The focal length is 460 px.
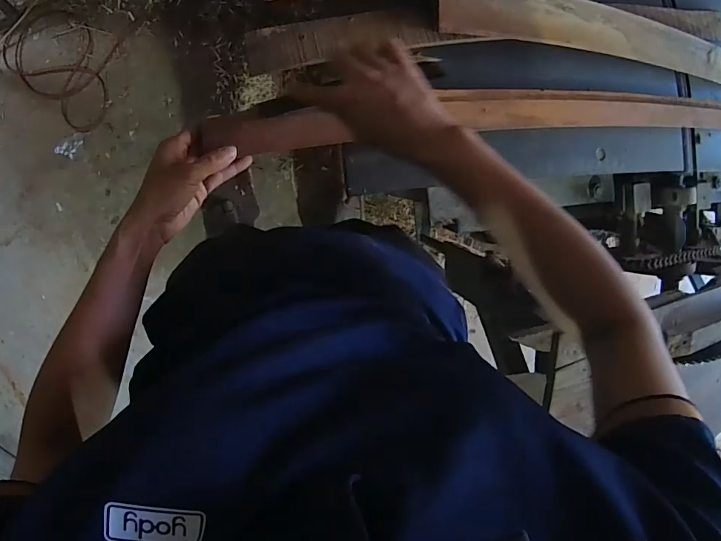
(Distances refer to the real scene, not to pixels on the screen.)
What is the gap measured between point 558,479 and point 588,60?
0.557 meters

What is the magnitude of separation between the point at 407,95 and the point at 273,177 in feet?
2.955

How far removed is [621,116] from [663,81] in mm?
151

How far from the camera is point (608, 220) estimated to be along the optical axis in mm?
686

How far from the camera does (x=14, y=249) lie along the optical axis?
1071 mm

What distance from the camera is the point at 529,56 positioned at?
494 millimetres

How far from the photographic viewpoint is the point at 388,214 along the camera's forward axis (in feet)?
4.189

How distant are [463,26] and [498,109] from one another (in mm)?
102

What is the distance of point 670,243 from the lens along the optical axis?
29.22 inches

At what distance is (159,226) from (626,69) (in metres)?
0.635

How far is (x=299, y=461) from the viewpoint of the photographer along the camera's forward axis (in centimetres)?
16.3

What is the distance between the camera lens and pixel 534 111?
0.488 m

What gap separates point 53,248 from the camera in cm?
110.3

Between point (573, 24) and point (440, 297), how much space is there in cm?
37.6

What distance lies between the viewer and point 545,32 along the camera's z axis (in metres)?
0.455

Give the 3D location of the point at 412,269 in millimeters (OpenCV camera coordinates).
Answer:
(48, -1, 421)

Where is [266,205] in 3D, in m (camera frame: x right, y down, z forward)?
(-0.255, -0.177, 1.221)

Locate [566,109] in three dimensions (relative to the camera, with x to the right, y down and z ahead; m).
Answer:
(0.256, -0.195, 0.496)
